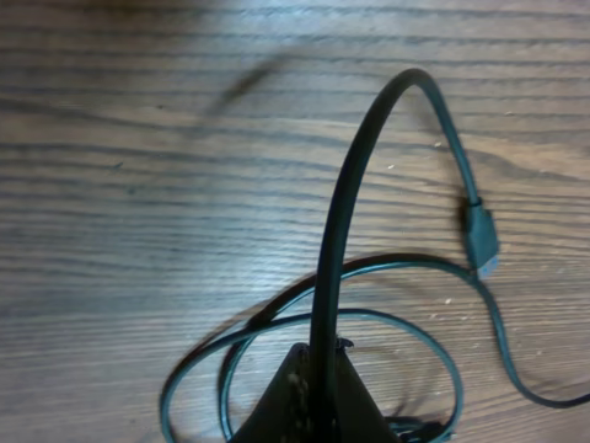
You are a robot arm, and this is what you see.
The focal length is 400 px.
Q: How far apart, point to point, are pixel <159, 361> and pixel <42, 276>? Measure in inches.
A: Estimated: 2.4 inches.
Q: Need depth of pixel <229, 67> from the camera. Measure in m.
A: It's about 0.119 metres away.
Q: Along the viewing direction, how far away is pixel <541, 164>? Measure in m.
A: Depth: 0.160 metres.
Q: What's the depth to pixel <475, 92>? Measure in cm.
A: Its depth is about 13.8 centimetres.
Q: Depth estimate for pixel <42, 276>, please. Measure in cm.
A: Somewhere near 14.5 centimetres.
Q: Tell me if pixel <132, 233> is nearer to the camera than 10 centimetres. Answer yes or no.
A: no
